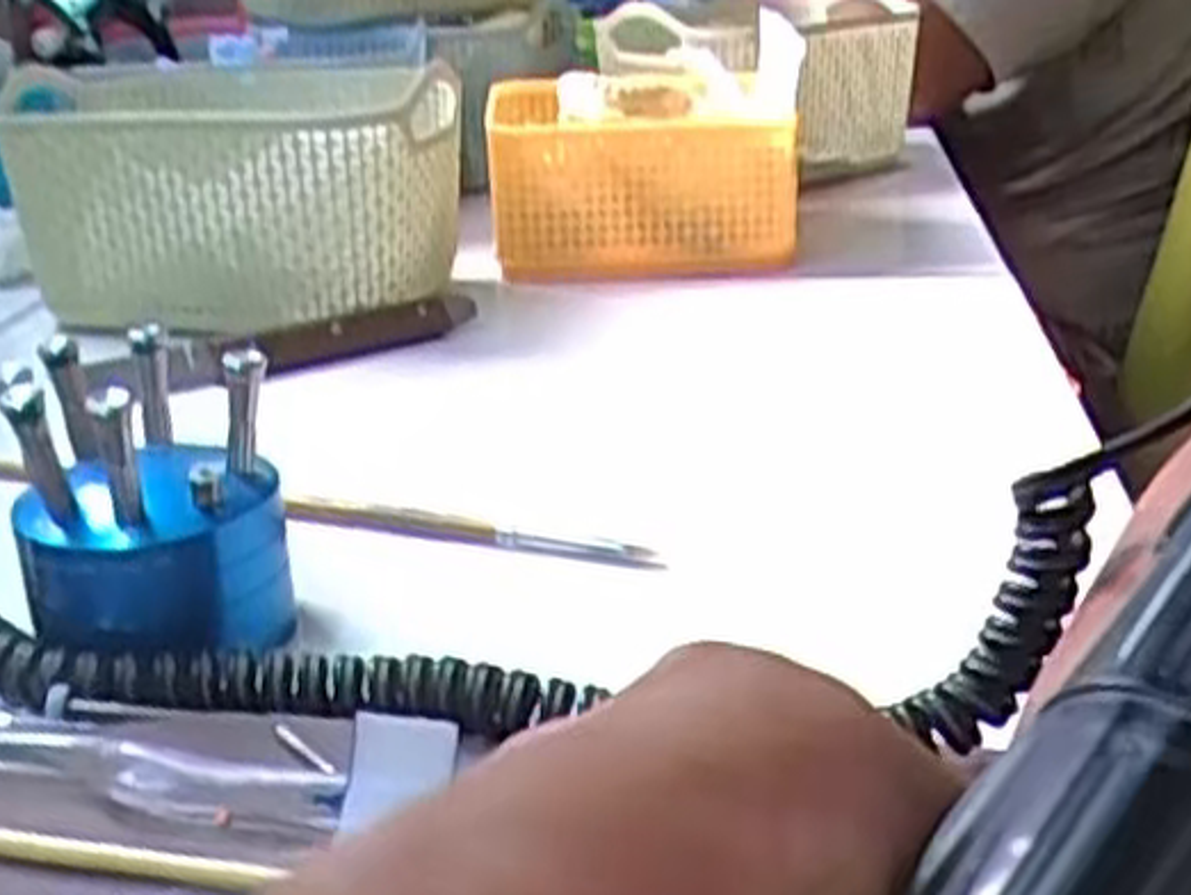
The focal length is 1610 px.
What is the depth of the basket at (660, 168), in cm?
72.1
